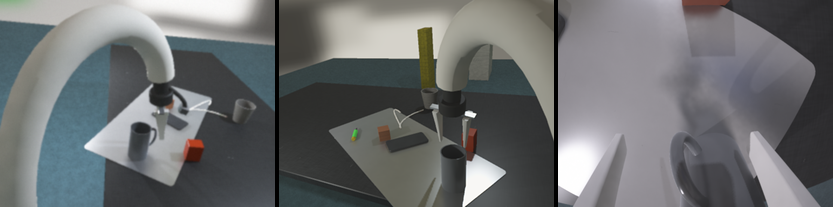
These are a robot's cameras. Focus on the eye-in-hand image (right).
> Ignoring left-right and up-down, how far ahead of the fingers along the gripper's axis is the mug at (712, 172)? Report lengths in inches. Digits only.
0.4
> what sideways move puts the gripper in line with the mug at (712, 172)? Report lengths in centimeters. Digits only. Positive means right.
2.1
